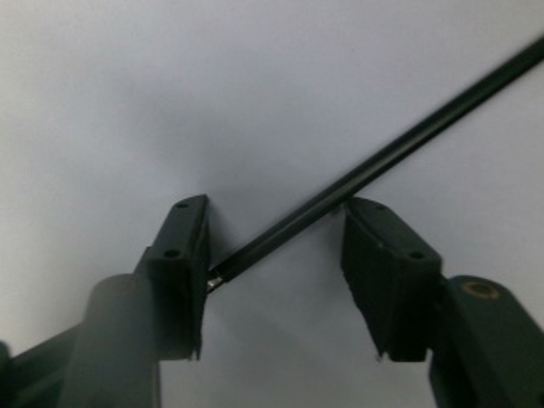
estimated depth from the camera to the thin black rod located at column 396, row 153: 4 in.
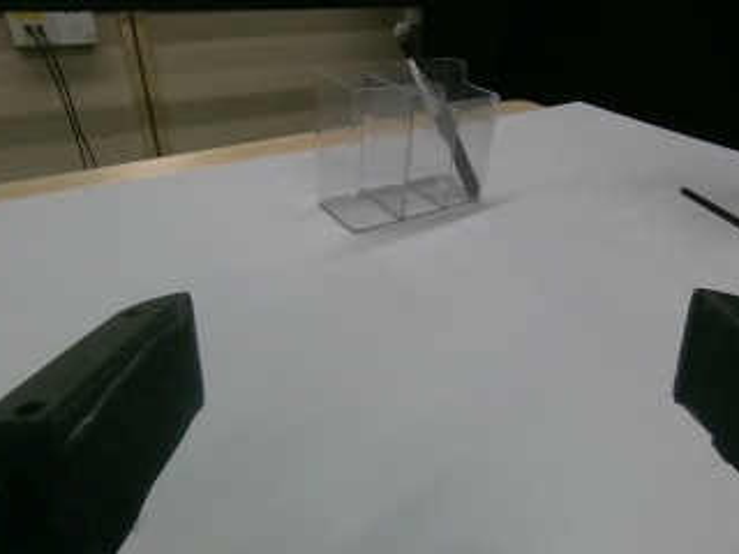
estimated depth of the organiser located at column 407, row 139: 13 in.
